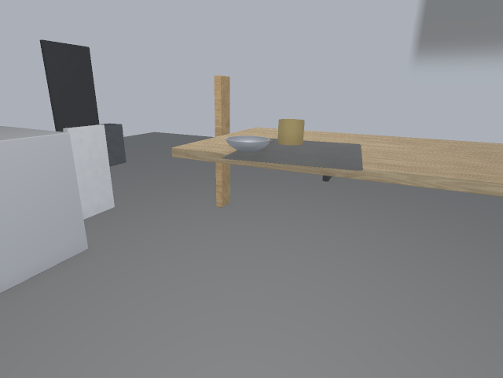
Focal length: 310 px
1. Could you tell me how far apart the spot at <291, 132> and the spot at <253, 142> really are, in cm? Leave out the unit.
20.6
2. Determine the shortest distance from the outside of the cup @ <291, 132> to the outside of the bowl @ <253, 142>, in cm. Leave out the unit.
10.0
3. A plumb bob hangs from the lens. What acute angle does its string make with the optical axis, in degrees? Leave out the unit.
72
